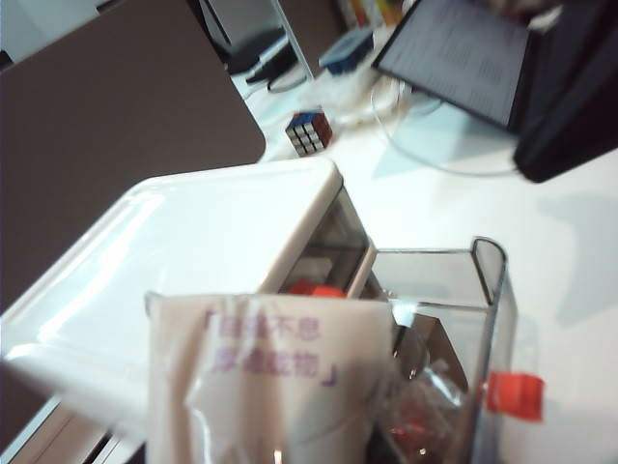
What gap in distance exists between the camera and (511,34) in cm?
73.6

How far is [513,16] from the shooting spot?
77.3 cm

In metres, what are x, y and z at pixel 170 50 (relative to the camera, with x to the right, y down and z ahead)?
(-0.226, -0.280, 0.677)

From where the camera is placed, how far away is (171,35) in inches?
26.64

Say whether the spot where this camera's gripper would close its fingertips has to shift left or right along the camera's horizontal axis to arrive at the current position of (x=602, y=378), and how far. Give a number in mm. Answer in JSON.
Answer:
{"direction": "right", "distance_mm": 219}

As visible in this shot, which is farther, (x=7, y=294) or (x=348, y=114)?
(x=348, y=114)

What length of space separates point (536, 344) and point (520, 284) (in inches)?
2.66

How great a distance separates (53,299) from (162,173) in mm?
473

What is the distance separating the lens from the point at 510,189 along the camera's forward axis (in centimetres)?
52.0

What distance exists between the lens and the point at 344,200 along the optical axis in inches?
8.70

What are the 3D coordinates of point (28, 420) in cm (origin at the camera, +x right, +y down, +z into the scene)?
(-36.5, 23.8, 55.4)

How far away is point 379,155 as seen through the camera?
718 mm

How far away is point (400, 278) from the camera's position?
0.879 ft

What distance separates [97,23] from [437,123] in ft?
1.69

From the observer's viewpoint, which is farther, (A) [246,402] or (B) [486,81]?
(B) [486,81]

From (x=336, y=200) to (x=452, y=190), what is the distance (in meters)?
0.39

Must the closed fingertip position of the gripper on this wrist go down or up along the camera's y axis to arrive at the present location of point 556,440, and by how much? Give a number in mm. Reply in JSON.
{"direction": "down", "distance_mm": 106}

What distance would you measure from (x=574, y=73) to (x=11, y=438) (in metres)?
0.68

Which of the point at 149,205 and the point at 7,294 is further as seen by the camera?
the point at 7,294

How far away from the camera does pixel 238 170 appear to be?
25.3 centimetres

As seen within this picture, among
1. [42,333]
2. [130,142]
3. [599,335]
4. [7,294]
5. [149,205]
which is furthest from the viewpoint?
[130,142]

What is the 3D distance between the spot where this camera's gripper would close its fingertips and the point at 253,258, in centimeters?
9.1

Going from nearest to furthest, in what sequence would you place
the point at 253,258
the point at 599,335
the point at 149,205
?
the point at 253,258, the point at 149,205, the point at 599,335

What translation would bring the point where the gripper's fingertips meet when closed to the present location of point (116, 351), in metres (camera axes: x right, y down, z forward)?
(-0.069, 0.008, 0.077)

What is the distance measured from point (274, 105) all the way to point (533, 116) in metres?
1.00

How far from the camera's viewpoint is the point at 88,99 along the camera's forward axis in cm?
58.2

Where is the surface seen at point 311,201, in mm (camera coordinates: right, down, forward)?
(-3, -14, 196)
